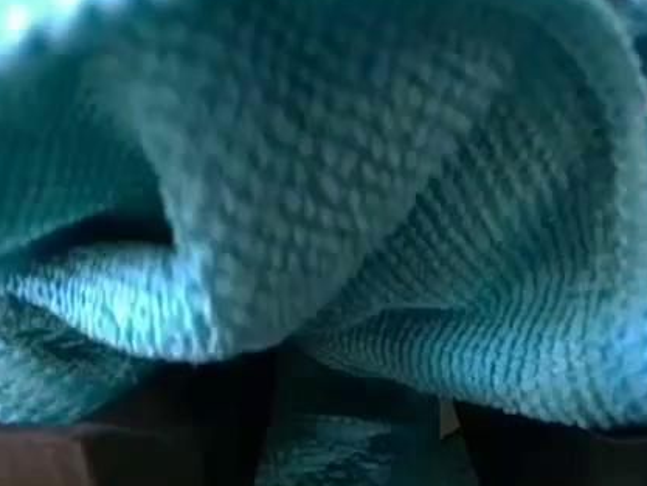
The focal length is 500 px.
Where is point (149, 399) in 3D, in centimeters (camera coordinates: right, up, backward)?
(-2.2, -2.0, -6.3)

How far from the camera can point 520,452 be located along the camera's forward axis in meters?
0.074

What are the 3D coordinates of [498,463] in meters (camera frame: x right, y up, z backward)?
(0.028, -0.035, -0.080)

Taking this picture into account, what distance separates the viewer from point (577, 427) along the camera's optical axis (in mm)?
61

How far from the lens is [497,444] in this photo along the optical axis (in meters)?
0.080

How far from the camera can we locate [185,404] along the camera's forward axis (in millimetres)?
62

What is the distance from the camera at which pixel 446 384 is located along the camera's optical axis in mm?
72

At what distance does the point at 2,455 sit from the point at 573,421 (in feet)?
0.194

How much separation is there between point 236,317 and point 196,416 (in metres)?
0.014

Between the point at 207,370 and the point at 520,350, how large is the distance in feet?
0.139

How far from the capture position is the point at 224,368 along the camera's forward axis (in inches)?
2.82

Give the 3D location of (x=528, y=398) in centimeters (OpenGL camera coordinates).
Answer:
(2.6, -2.0, -6.3)

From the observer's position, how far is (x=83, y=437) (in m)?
0.034

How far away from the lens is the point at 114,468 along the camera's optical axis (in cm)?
3.7

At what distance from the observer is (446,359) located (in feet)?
0.230

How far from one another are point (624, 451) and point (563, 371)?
10 millimetres
